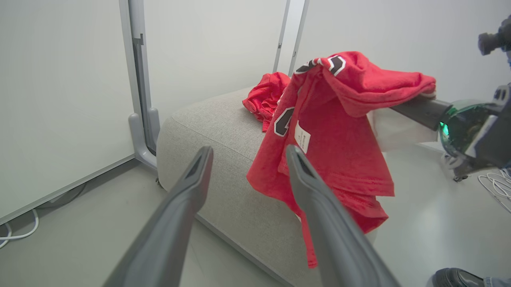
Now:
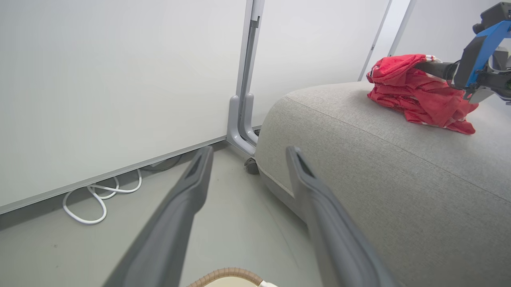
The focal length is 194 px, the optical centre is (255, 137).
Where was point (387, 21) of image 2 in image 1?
[289, 21]
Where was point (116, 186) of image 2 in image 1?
[8, 234]
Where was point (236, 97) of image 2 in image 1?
[135, 115]
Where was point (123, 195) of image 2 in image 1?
[18, 241]
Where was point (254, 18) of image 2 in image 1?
[137, 36]
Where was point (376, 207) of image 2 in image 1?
[241, 210]
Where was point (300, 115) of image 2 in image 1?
[179, 135]
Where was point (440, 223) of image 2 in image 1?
[279, 216]
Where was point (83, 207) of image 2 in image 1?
out of view
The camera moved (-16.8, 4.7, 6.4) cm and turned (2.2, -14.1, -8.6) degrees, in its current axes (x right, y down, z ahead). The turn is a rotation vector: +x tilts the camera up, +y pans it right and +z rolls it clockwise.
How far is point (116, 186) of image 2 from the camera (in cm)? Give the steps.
Same point in image 1: (8, 234)
Lens distortion: too large to triangulate
Depth ≈ 56.8 cm
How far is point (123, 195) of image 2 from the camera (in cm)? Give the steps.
Same point in image 1: (18, 241)
Lens distortion: too large to triangulate
Depth ≈ 55.6 cm
